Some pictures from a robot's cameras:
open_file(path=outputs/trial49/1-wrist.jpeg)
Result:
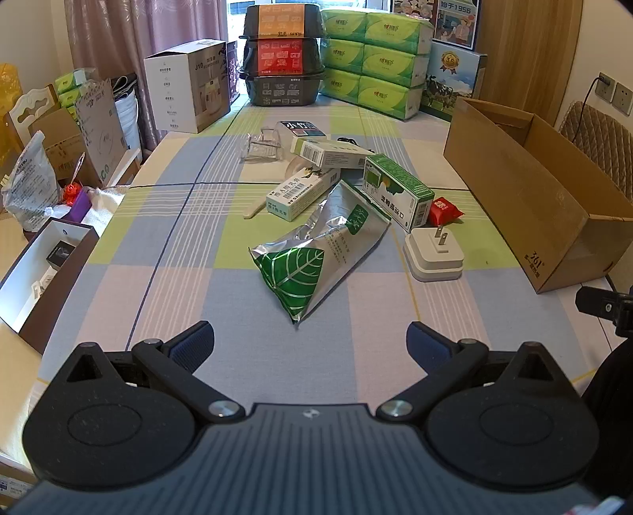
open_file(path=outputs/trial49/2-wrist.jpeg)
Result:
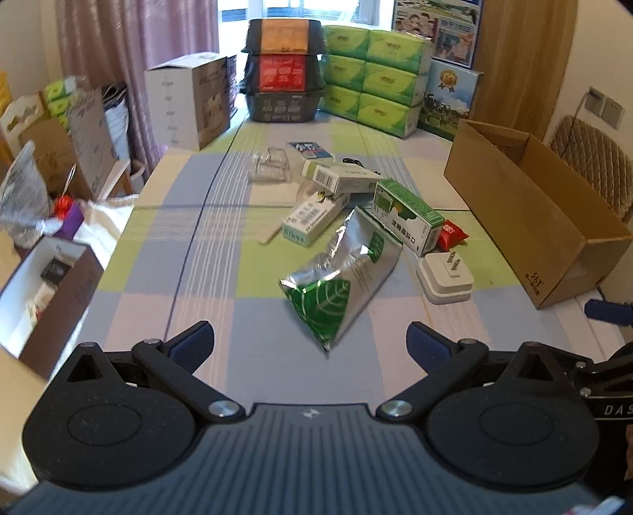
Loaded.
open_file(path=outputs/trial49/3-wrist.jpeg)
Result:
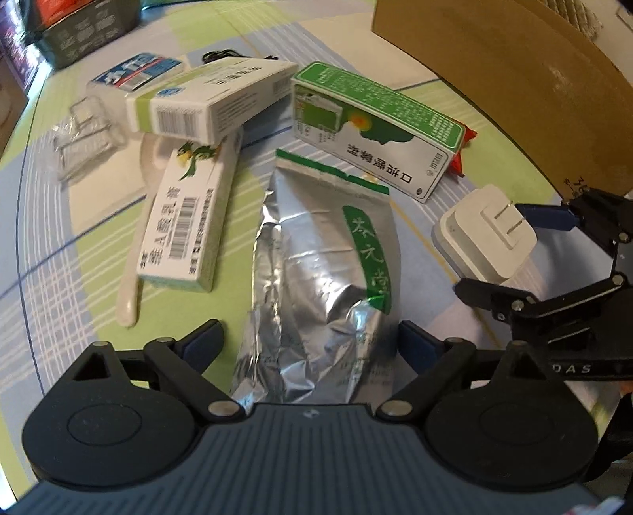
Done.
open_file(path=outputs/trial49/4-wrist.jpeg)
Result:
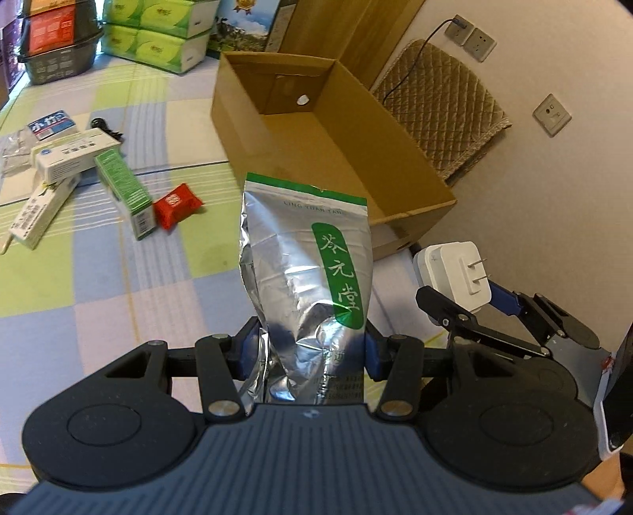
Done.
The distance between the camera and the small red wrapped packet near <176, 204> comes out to 33 cm.
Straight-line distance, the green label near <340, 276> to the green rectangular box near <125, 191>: 27 cm.
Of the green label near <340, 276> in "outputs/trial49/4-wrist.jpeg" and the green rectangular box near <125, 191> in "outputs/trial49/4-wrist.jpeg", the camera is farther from the green rectangular box.
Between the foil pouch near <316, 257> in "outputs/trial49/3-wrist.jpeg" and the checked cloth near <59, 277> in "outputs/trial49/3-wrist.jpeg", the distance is 19 cm.
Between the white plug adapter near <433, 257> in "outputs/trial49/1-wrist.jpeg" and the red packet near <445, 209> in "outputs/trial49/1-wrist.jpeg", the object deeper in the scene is the red packet.
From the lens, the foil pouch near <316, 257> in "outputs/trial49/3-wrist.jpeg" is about 13 cm away.
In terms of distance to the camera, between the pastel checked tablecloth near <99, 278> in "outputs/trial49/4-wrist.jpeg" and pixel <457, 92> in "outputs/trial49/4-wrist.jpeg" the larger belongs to pixel <457, 92> in "outputs/trial49/4-wrist.jpeg".
